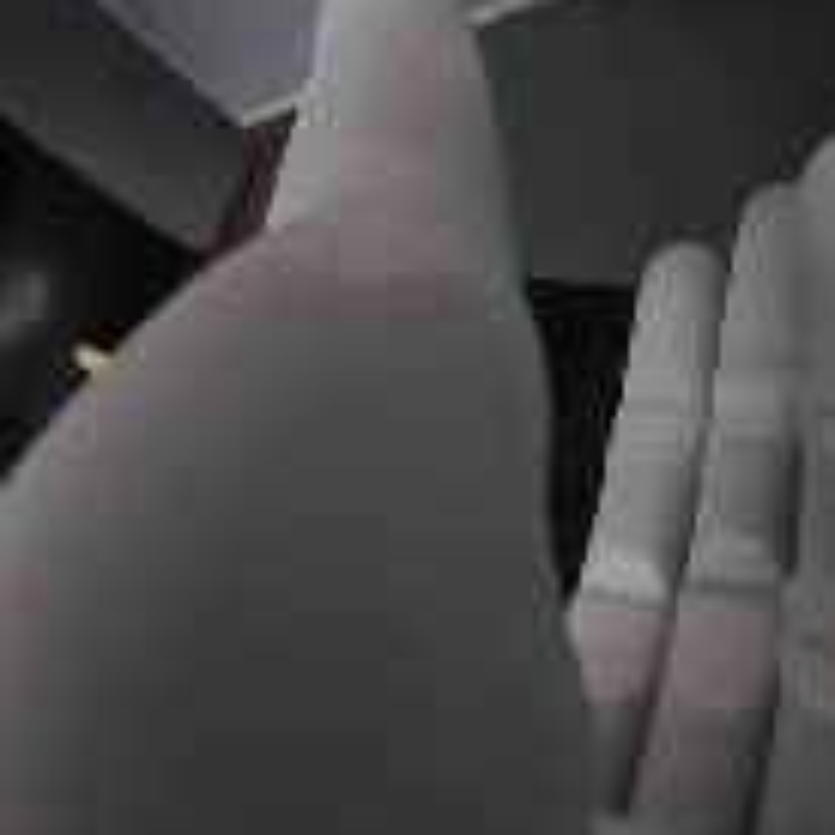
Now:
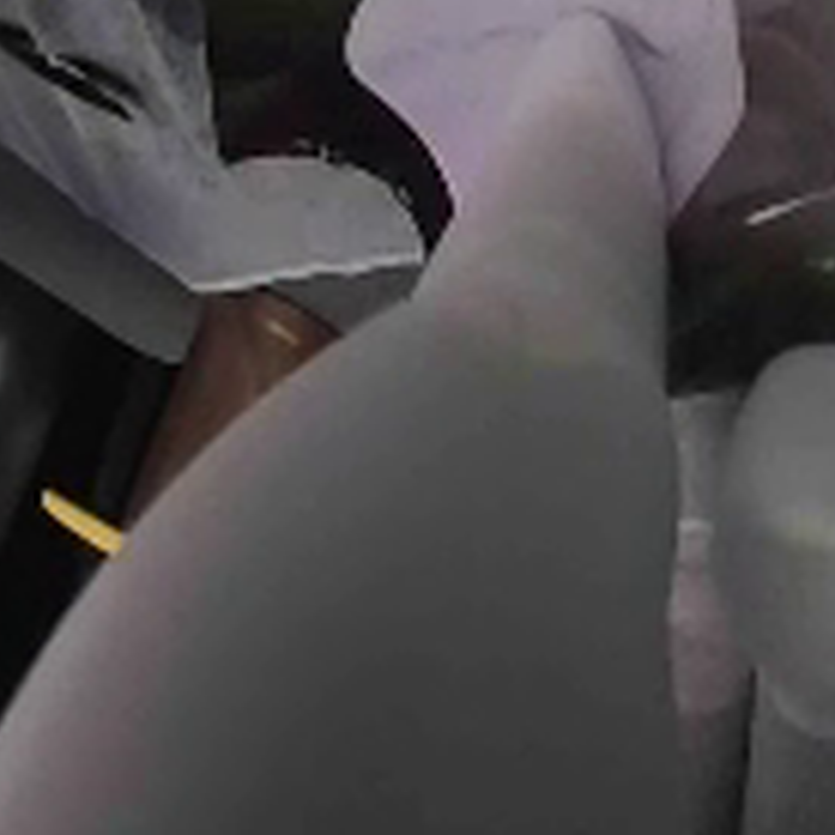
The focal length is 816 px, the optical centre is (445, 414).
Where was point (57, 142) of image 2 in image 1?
out of view
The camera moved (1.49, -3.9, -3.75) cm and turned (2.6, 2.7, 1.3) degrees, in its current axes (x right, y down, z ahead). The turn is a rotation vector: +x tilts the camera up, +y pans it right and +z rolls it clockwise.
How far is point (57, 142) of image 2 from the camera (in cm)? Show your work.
Same point in image 1: out of view, so can't triangulate
Depth by eye ≈ 29.4 cm
